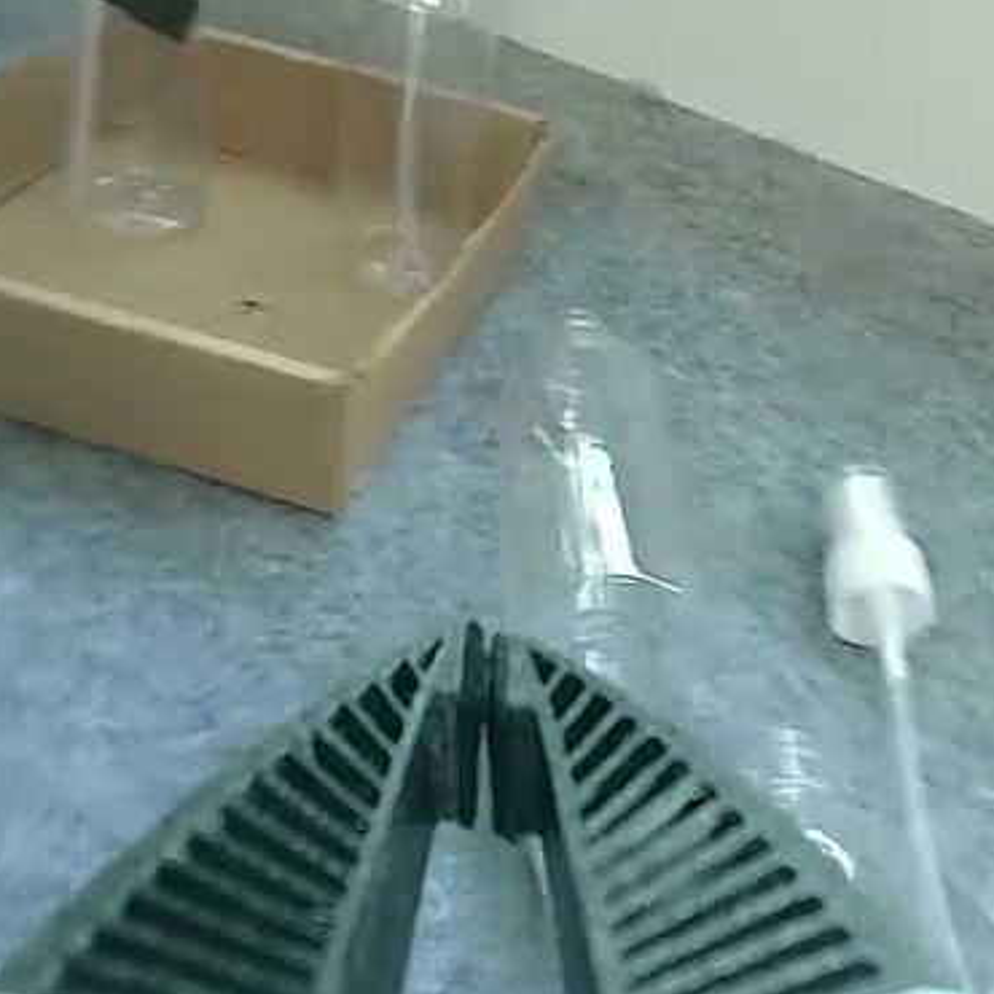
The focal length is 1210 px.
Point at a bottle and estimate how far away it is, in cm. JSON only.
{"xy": [420, 60], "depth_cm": 31.5}
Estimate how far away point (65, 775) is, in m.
0.226
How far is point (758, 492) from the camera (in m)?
0.313
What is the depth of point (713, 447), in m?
0.324
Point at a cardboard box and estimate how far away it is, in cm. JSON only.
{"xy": [224, 353], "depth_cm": 26.0}
